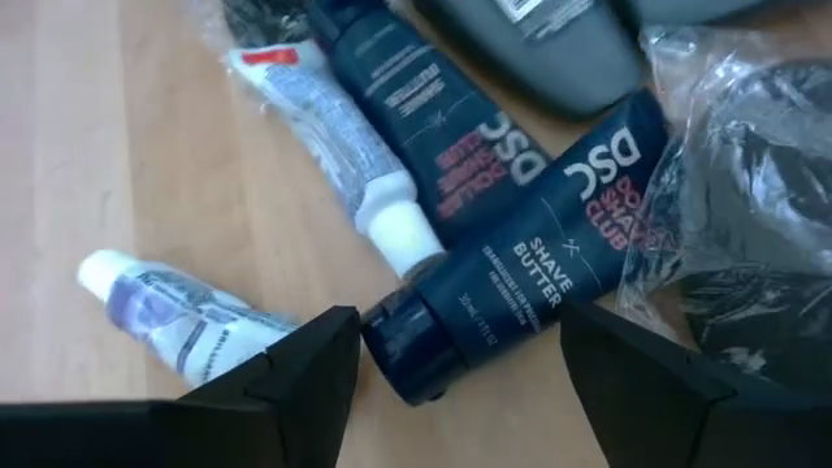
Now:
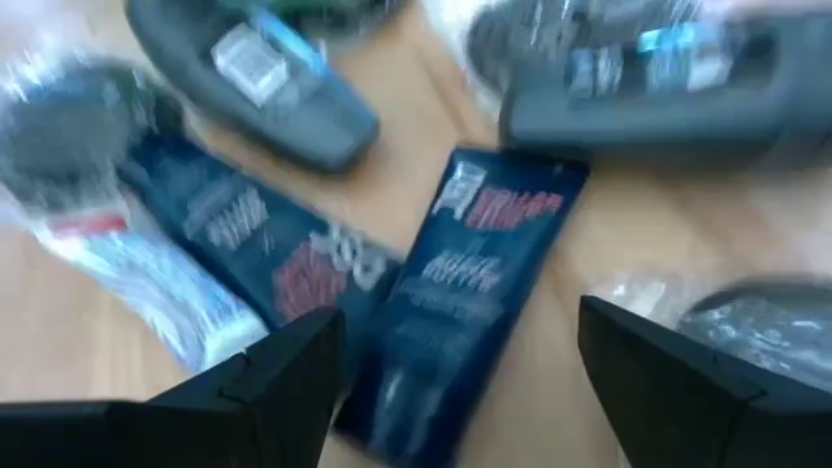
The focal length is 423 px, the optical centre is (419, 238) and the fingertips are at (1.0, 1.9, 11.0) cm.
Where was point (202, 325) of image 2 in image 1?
[361, 166]
